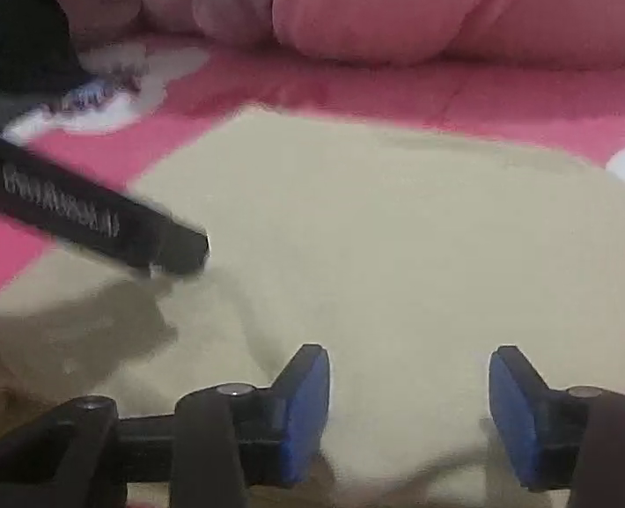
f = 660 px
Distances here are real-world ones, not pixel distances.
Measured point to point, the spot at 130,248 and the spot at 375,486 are 10.0 cm apart.
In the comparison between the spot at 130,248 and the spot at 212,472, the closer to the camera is the spot at 212,472.
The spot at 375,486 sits 14.3 cm from the camera.
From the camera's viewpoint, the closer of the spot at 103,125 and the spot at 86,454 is the spot at 86,454.
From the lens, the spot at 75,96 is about 61.4 cm away.
